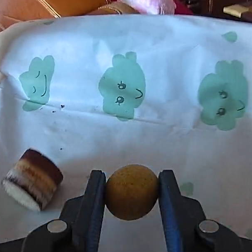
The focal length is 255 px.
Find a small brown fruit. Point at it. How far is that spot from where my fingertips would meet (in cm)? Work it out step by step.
Where the fingertips would meet: pixel (131, 182), depth ≈ 12.9 cm
Small brown fruit: pixel (132, 192), depth ≈ 10.7 cm
Forward = object depth - fingertip depth = 10.7 - 12.9 = -2.2 cm
Right of the fingertips ≈ 0.0 cm
Down from the fingertips ≈ -0.2 cm
Distance = sqrt(forward^2 + right^2 + down^2) = sqrt((-2.2)^2 + 0.0^2 + (-0.2)^2) = 2.2 cm
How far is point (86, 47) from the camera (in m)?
0.247
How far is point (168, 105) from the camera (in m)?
0.224
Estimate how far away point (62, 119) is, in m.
0.237
